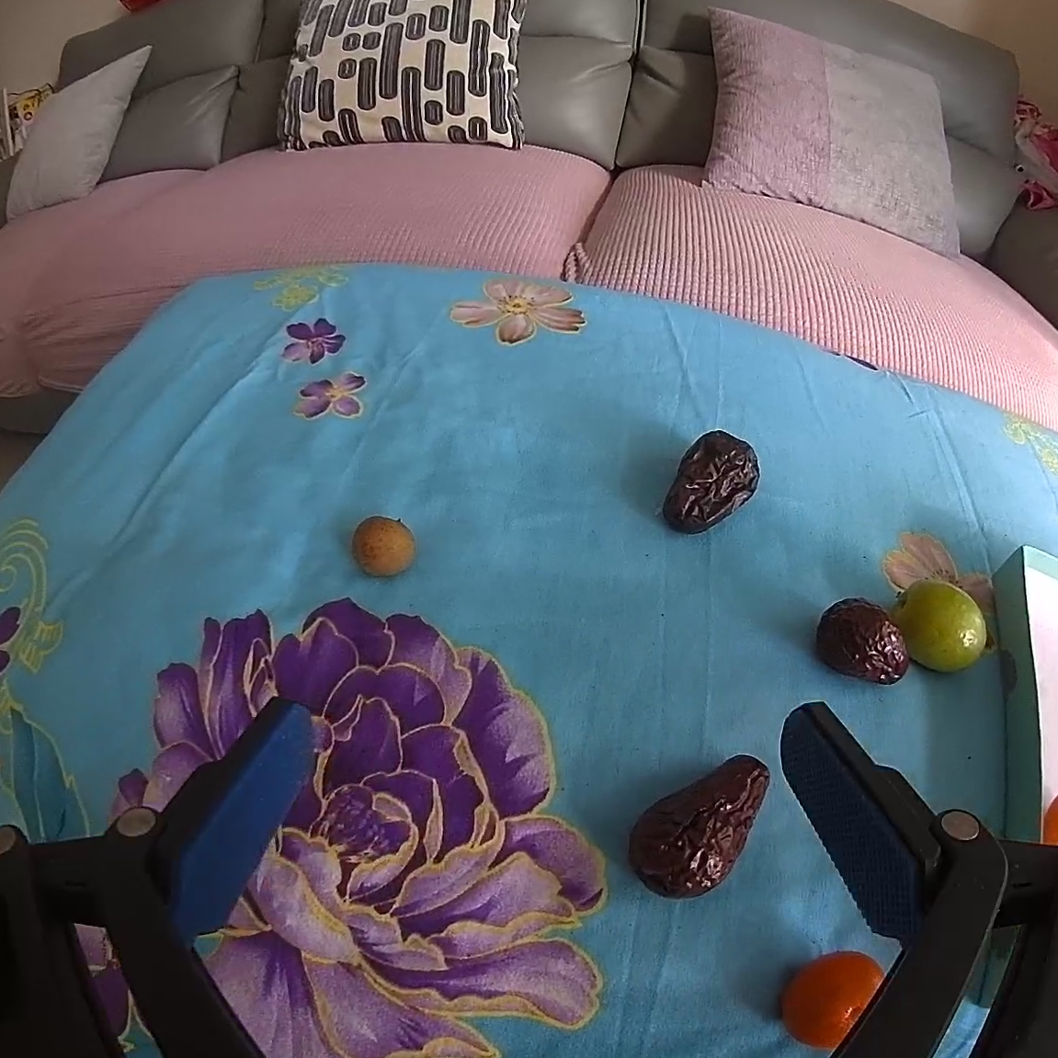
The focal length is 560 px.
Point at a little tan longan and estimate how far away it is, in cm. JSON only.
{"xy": [383, 544], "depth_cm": 21.8}
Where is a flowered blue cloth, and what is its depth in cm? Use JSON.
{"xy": [533, 439], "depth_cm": 28.3}
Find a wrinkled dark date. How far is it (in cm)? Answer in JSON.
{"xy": [699, 825], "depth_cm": 14.9}
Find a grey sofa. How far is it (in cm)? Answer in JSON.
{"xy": [579, 81], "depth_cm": 70.2}
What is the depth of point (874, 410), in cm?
33.1
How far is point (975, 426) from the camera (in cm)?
33.7
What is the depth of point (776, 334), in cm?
37.5
